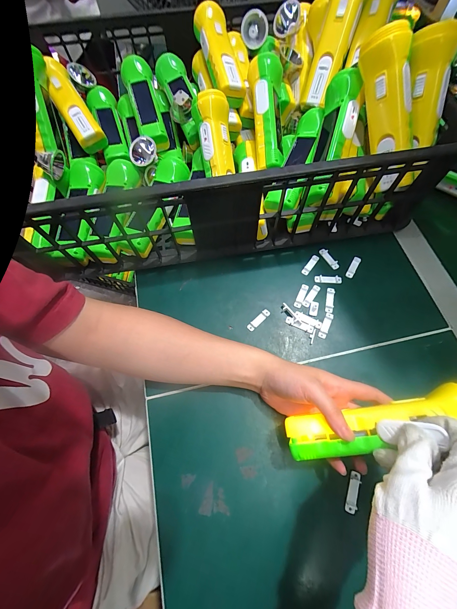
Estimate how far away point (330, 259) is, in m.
0.371
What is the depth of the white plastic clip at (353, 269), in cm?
36.7
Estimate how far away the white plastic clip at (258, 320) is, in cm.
34.1
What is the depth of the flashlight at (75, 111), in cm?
41.7
